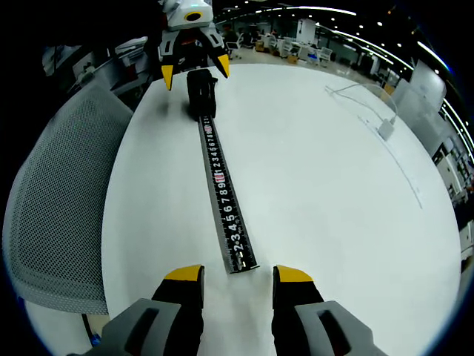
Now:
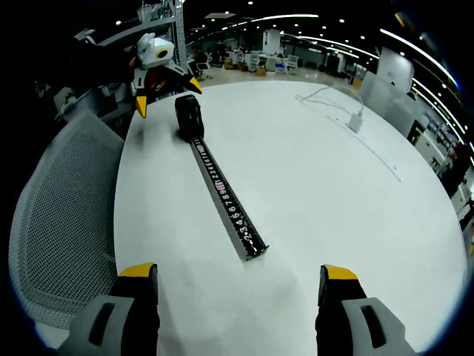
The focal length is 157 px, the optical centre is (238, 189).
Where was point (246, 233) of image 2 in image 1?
[238, 243]
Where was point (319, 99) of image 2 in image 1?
[350, 95]
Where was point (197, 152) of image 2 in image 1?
[203, 133]
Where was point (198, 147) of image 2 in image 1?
[205, 127]
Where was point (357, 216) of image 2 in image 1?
[370, 241]
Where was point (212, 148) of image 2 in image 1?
[221, 131]
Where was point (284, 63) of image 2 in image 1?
[316, 54]
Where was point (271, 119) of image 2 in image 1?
[295, 107]
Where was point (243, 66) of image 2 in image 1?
[274, 51]
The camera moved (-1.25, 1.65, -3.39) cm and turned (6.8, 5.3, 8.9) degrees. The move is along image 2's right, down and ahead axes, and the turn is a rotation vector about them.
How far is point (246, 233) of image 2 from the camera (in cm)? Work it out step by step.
Match in image 1: (238, 243)
Lens distortion: small
With the camera's turn undone = (238, 243) rotated by (-6.8, -5.3, -8.9) degrees = (233, 265)
Shift in y = 265 − 233 = 32 px
Pixels from centre = 265 − 189 = 76 px
Depth = (focal length × move down − pixels from centre × move ahead) / shift = (157 × 1.65 − 76 × (-3.39)) / 32 = (259.05 − (-257.64)) / 32 = 516.69 / 32 = 16.1 cm
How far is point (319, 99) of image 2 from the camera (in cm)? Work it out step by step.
Match in image 1: (350, 95)
Lens distortion: too large to triangulate
Depth ≈ 44.4 cm
